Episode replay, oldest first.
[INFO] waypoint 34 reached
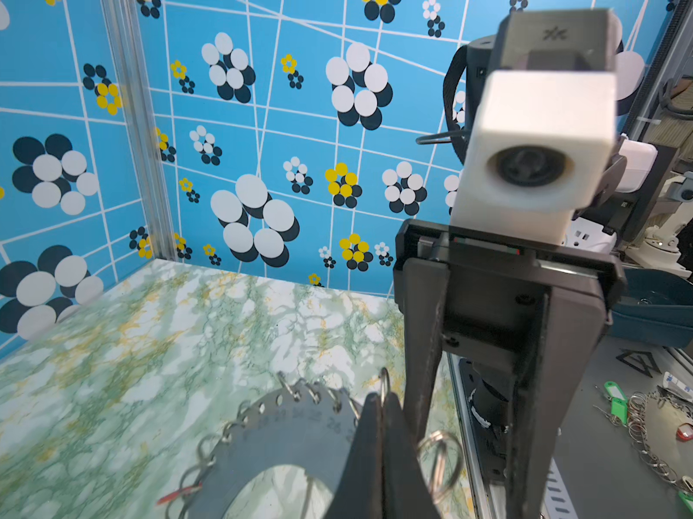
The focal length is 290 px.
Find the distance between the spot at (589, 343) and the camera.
100 millimetres

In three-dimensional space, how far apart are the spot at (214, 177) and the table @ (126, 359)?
386 millimetres

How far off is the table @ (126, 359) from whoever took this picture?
524 millimetres

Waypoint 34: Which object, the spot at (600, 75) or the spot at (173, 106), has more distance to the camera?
the spot at (173, 106)

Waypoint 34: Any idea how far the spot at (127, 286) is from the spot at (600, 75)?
809 millimetres

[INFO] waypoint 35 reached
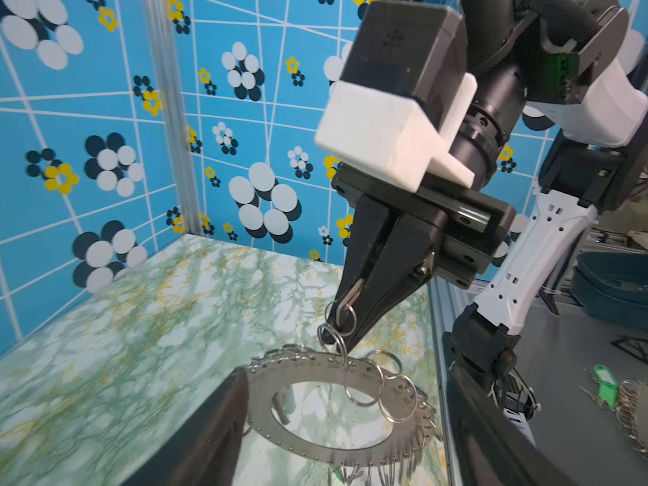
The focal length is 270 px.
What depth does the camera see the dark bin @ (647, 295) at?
548 millimetres

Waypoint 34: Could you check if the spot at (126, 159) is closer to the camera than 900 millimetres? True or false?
true

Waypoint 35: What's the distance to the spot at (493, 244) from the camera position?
136 millimetres

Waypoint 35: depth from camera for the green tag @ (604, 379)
476 millimetres

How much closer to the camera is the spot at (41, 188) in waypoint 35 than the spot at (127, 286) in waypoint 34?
161 millimetres

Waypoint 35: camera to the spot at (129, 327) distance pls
550 millimetres

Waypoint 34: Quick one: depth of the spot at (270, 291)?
701 millimetres

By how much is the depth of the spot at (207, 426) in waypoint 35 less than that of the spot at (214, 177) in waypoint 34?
640 millimetres

